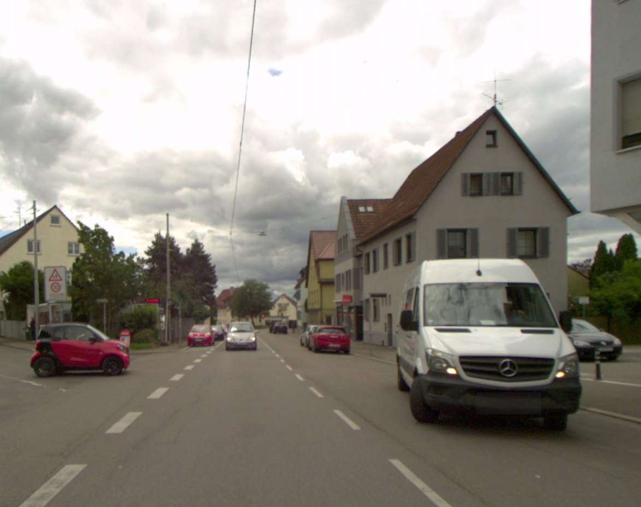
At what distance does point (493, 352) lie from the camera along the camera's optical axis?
22.8 ft

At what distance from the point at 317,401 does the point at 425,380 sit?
138 inches

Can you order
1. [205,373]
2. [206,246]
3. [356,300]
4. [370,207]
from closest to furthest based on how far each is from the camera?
[205,373] → [356,300] → [370,207] → [206,246]

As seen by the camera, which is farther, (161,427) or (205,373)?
(205,373)

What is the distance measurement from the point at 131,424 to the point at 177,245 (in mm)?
58086

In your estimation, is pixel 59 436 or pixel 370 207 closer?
pixel 59 436

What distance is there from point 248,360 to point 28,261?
23428mm

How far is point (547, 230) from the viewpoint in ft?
87.8

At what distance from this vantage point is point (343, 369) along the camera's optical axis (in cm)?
1731

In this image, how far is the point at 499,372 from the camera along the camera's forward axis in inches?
262

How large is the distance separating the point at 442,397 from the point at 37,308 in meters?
33.7

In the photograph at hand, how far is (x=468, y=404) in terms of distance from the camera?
21.8 feet

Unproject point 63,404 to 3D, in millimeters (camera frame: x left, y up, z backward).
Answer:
(5246, -3028, -9016)

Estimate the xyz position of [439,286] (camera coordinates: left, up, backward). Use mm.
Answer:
(-1769, -569, -8410)

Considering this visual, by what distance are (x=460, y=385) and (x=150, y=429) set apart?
442cm

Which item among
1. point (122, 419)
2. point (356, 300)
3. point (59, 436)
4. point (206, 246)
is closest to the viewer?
point (59, 436)

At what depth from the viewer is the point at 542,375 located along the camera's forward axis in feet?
21.9

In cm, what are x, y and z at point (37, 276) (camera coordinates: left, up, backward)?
(1820, -128, -2906)

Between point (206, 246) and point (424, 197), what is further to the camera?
point (206, 246)

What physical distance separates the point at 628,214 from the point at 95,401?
11852 mm

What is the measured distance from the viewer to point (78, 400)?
942cm

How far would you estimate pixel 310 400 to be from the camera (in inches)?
395

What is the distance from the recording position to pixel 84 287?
27.9m
